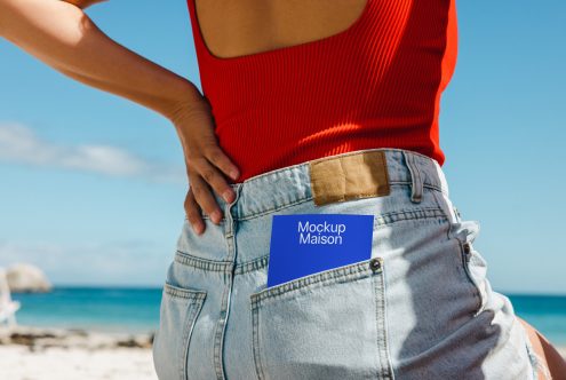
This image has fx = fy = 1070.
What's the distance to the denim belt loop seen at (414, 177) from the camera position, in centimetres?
124.8 centimetres
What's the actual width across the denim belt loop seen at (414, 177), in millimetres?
12 millimetres
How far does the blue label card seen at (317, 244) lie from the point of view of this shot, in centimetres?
122.5 centimetres
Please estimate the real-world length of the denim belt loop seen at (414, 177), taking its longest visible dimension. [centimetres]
5.7 centimetres
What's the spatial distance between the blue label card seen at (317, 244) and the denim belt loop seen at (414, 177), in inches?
5.5 inches
